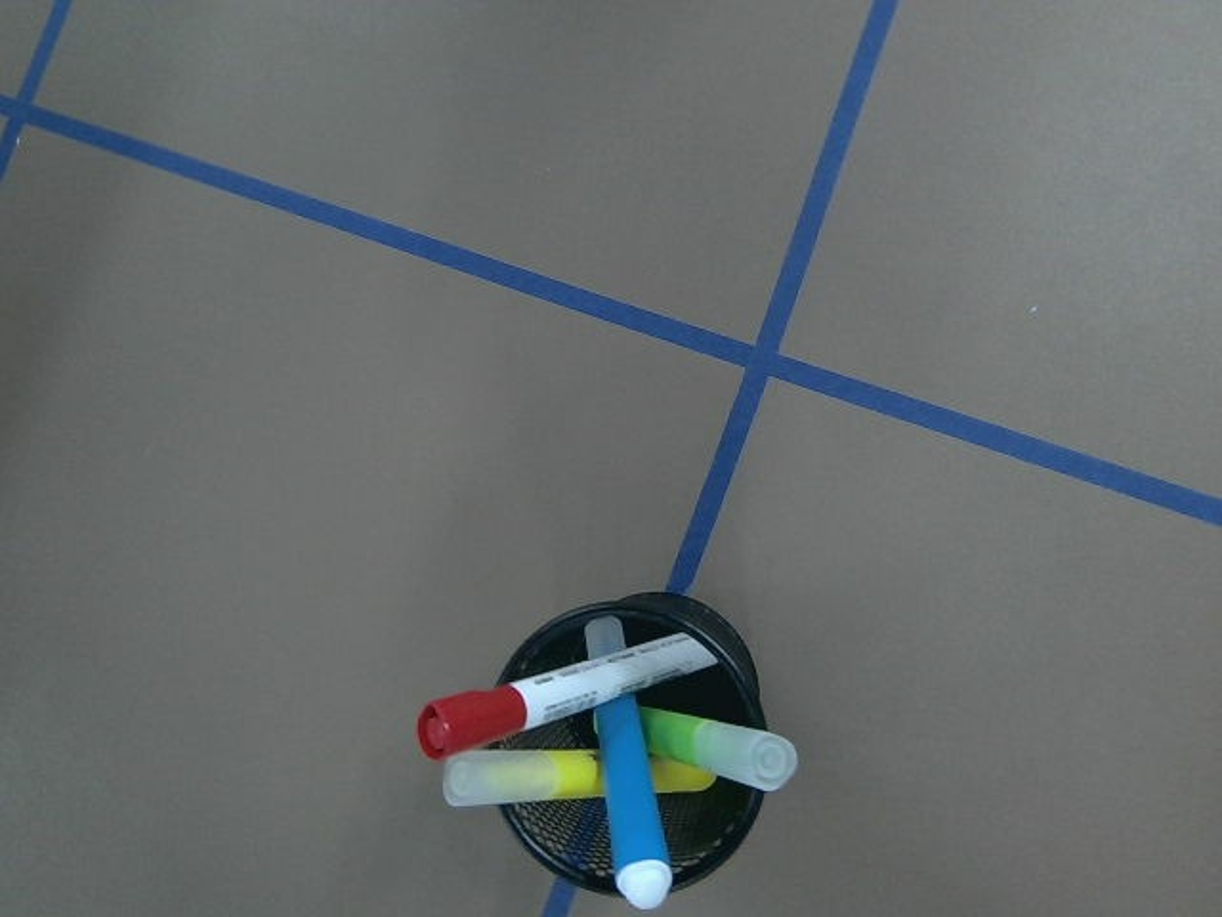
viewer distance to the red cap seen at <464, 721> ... 22 cm
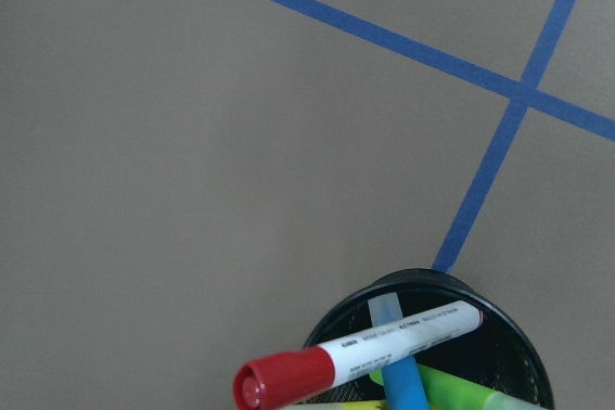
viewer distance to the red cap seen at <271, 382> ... 13 cm
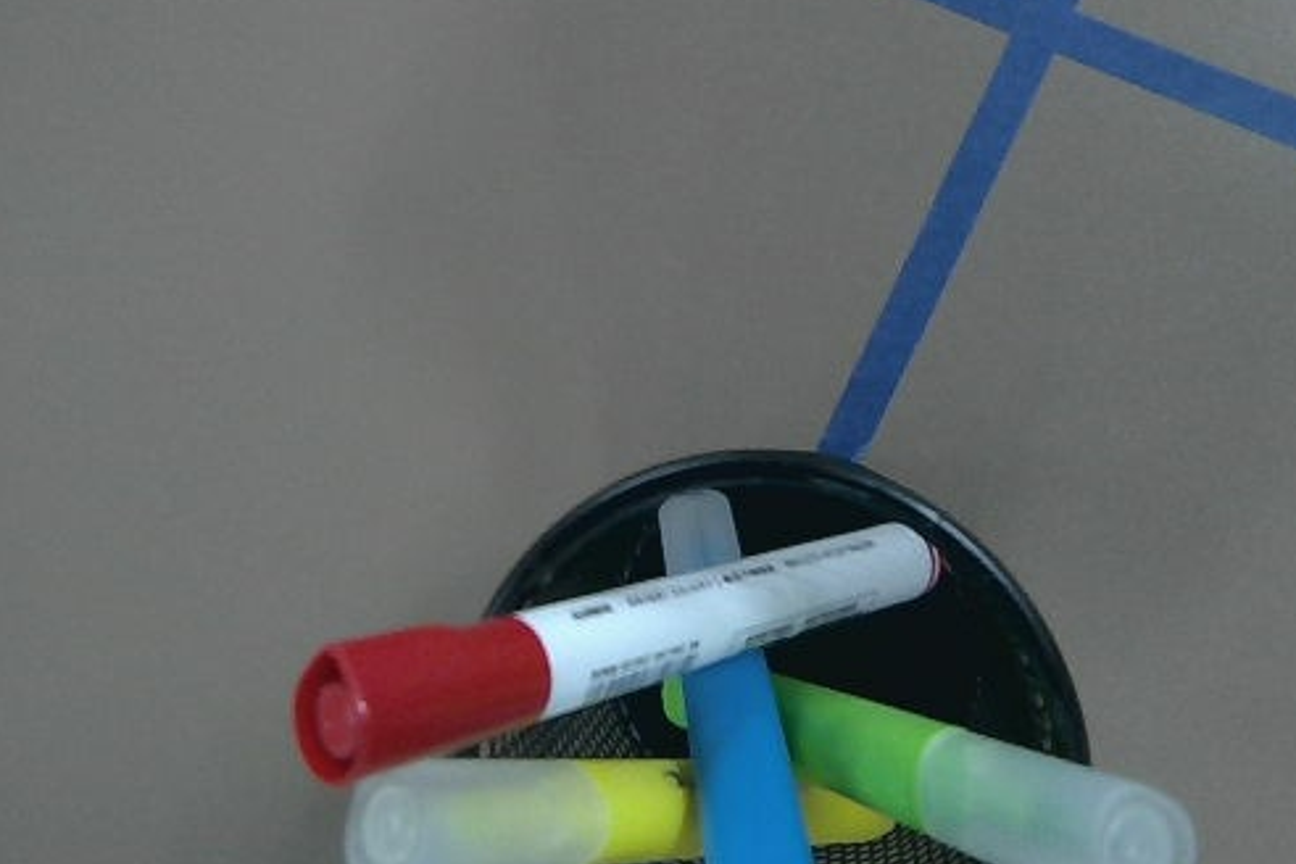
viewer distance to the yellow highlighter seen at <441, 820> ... 14 cm
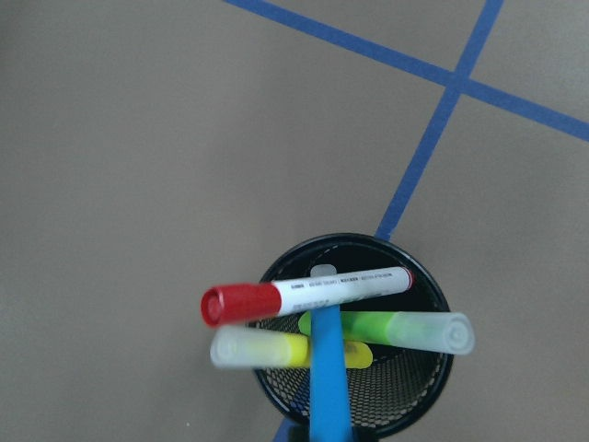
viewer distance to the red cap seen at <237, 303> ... 14 cm
